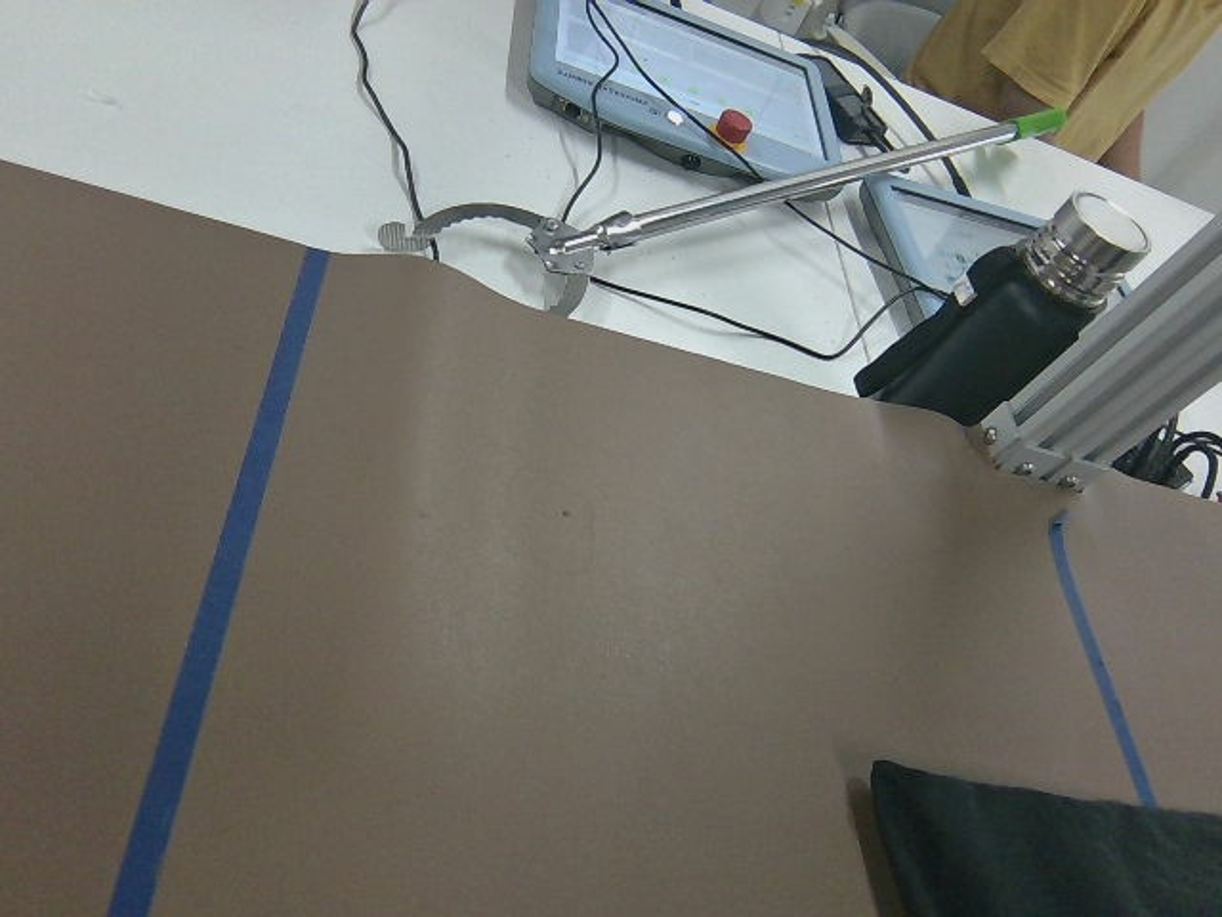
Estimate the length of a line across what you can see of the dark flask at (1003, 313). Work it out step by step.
Actual span: about 6.4 cm
Edges: (966, 274), (1049, 361)
Span in pixels = sqrt((1049 - 966)^2 + (361 - 274)^2) = 120 px
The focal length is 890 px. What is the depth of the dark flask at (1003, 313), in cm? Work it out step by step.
Depth = focal length * actual span / span in pixels = 890 * 6.4 / 120 = 47.5 cm
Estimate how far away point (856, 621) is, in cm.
39.3
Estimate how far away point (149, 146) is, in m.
0.55
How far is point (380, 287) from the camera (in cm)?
40.1
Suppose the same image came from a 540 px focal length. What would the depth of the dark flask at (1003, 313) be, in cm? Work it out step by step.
Depth = focal length * actual span / span in pixels = 540 * 6.4 / 120 = 28.8 cm
